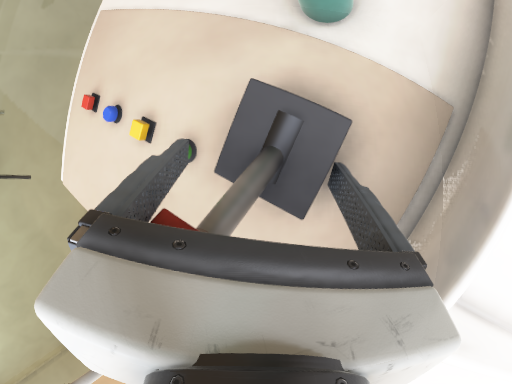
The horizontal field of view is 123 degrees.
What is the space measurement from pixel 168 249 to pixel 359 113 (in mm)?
217

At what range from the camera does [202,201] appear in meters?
0.297

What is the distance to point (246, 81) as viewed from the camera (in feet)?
0.806

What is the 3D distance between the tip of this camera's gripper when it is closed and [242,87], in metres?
0.102

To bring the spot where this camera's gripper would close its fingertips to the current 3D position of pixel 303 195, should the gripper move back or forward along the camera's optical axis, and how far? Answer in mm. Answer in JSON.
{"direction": "back", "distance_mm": 20}

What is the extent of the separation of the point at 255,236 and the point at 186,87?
0.673 feet

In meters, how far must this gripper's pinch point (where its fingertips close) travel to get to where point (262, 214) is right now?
0.084

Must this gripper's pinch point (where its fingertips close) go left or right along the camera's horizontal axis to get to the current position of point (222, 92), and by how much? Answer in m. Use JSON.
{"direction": "left", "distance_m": 0.043}

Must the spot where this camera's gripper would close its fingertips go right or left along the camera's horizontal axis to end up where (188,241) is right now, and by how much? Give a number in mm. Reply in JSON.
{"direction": "left", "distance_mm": 26}

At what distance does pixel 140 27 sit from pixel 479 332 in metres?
0.617

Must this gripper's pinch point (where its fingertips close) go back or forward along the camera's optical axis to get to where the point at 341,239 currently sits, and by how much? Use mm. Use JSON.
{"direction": "forward", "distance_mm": 39}

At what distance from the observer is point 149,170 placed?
0.443ft

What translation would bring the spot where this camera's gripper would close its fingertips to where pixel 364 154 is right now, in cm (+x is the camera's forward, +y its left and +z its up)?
(1.3, -10.5, 1.1)

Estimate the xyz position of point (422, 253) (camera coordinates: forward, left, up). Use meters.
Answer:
(0.174, -0.151, -0.056)

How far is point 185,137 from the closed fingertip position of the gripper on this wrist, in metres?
0.131

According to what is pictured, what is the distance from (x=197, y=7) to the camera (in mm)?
247

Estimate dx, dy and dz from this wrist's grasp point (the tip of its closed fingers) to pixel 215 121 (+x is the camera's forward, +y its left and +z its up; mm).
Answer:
(62, 52, 57)

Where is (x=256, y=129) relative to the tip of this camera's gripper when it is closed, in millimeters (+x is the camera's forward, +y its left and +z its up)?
(-18, 4, 25)

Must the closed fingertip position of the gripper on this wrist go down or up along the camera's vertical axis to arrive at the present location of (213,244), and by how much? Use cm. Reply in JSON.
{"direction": "down", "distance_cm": 4.3}

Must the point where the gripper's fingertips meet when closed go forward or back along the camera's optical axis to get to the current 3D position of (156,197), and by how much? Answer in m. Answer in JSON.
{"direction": "back", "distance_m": 0.069}
